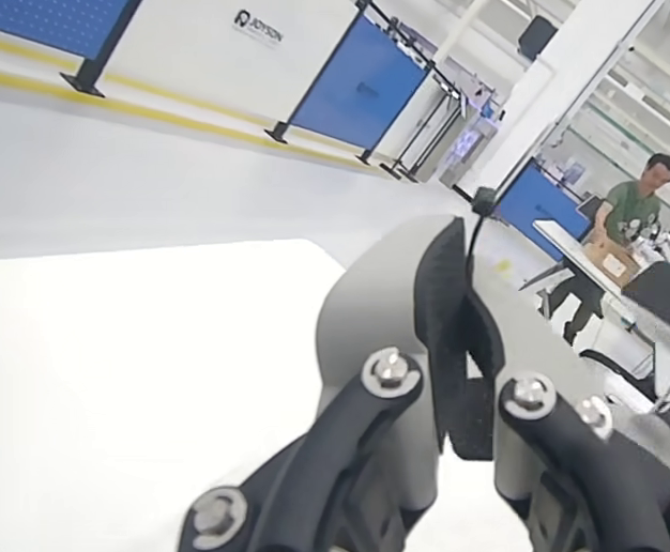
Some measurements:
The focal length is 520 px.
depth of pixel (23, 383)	0.38 m.
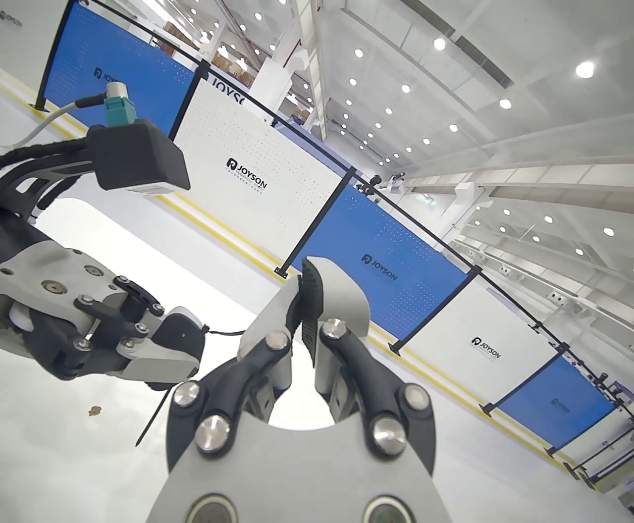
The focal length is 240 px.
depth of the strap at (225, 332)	0.47 m.
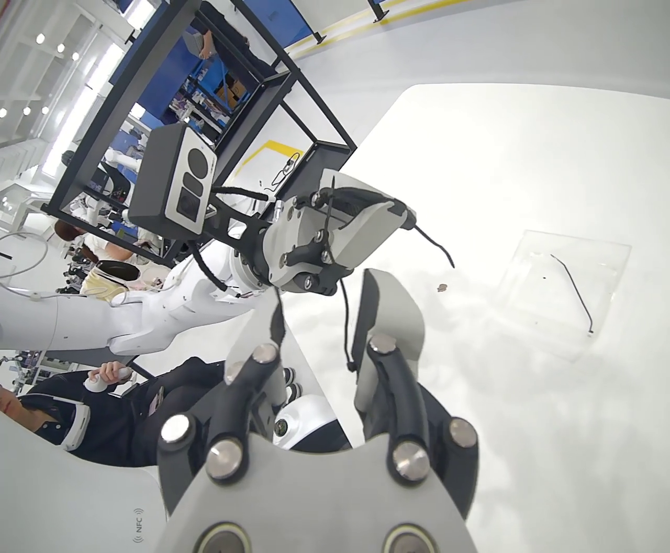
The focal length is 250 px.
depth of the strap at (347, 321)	0.43 m.
